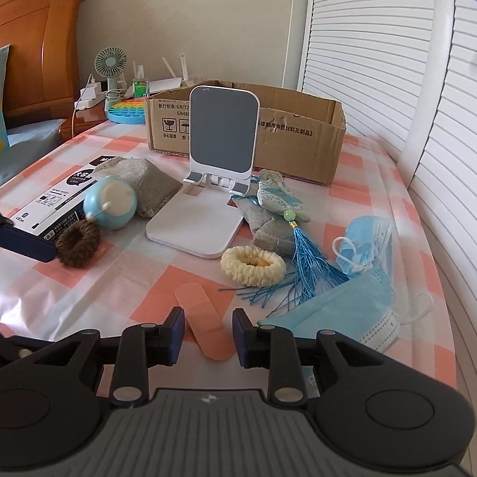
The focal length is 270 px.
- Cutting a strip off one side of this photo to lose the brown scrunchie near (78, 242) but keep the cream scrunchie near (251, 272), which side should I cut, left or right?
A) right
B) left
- B
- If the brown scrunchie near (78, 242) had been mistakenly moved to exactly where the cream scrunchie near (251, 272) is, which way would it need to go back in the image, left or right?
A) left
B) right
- A
